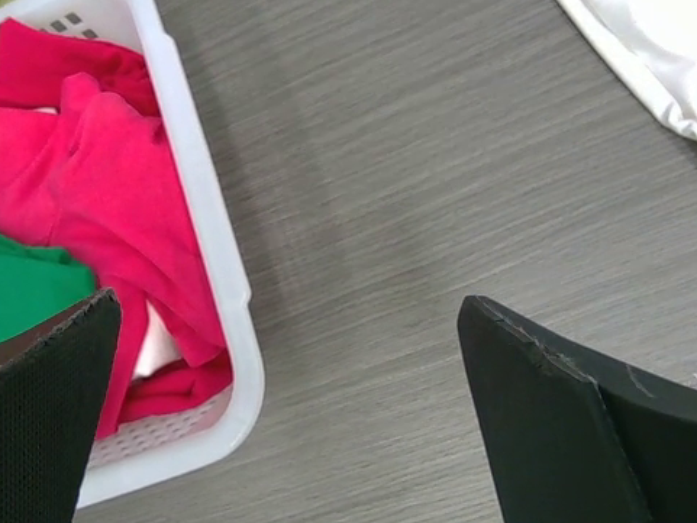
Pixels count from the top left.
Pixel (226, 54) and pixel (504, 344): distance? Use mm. 326 mm
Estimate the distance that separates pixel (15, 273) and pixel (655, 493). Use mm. 274 mm
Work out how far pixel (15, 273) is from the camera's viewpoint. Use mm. 262 mm
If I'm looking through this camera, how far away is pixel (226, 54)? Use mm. 381 mm
